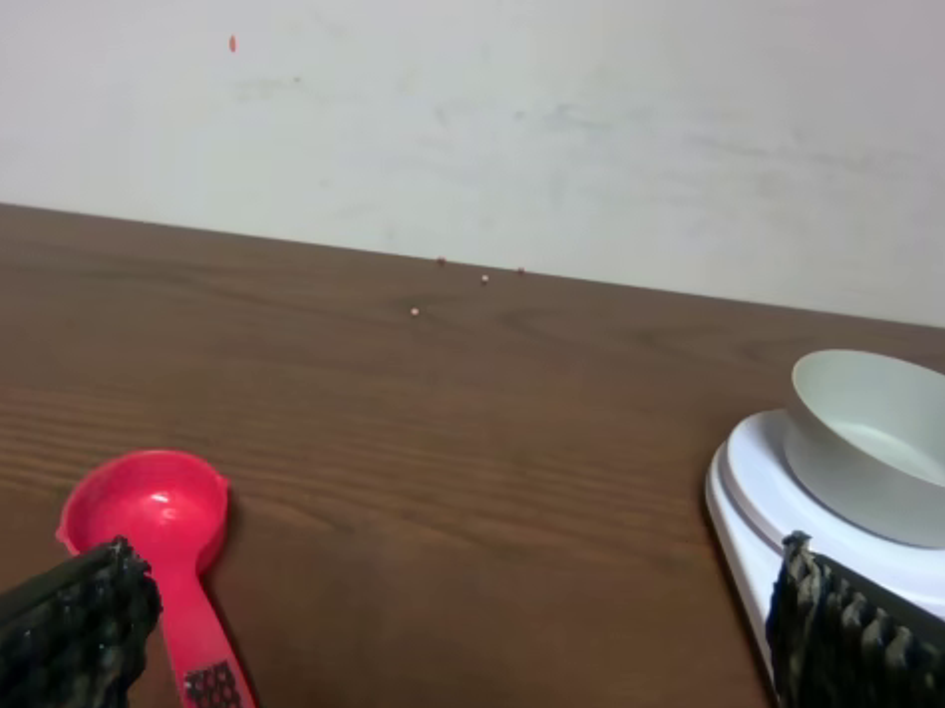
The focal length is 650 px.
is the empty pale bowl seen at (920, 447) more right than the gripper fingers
Yes.
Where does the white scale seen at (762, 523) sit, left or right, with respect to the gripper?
Right.
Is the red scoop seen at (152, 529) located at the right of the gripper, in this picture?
No.
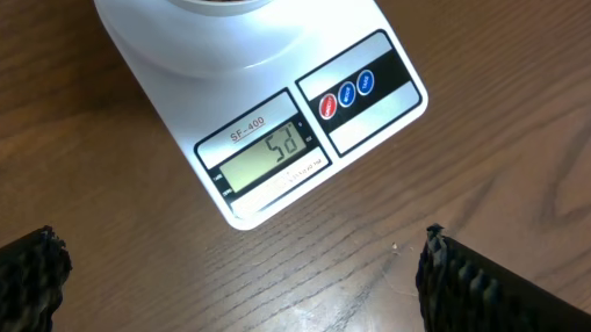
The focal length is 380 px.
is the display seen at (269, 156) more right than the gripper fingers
Yes.
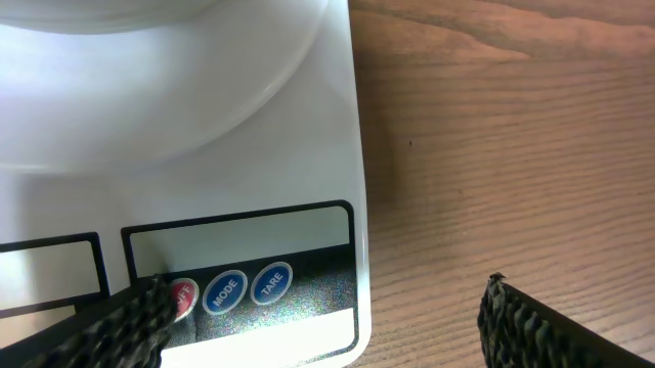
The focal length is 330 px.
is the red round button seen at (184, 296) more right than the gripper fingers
No.
